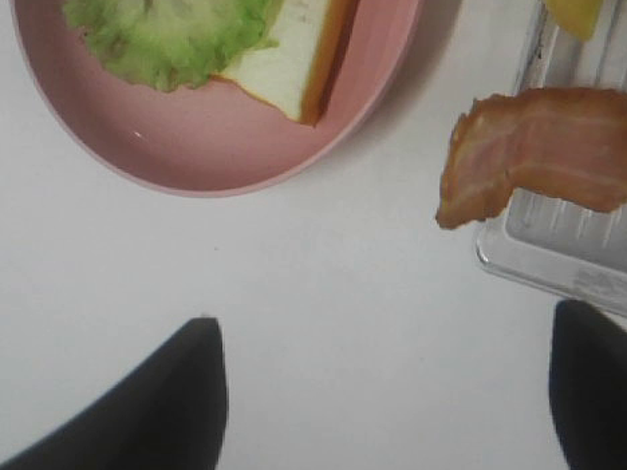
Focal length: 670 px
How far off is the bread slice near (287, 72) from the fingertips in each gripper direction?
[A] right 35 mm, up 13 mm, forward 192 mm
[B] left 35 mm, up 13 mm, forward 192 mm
[B]
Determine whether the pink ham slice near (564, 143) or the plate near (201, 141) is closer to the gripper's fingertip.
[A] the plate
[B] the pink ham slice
[B]
